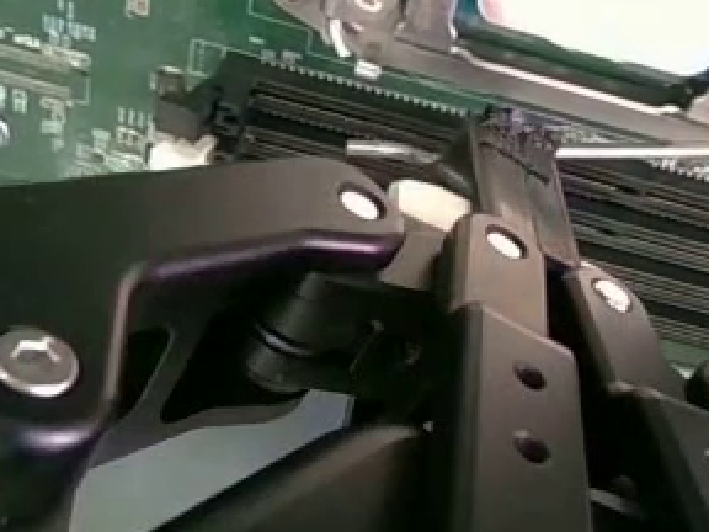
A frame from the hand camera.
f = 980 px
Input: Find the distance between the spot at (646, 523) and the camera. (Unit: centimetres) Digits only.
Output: 9.0
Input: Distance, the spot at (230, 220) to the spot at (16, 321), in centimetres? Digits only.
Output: 2.7
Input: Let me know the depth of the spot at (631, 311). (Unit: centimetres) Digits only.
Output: 12.0
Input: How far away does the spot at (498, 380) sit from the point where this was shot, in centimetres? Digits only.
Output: 9.0
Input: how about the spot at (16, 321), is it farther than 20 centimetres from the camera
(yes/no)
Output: no
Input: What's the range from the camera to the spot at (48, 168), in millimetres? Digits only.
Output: 194
